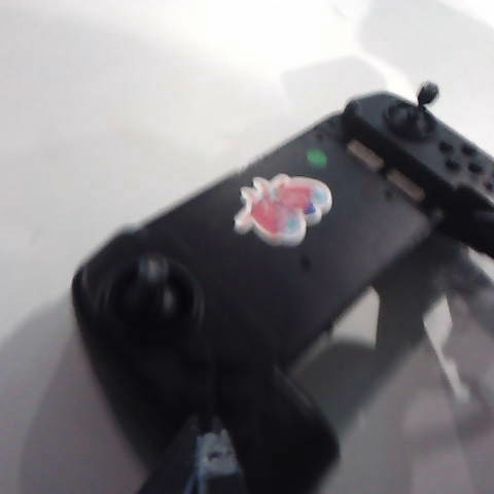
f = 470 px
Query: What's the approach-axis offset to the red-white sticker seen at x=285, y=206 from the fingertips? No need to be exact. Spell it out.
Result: Thirteen centimetres
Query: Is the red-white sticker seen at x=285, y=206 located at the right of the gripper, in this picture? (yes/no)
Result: Yes
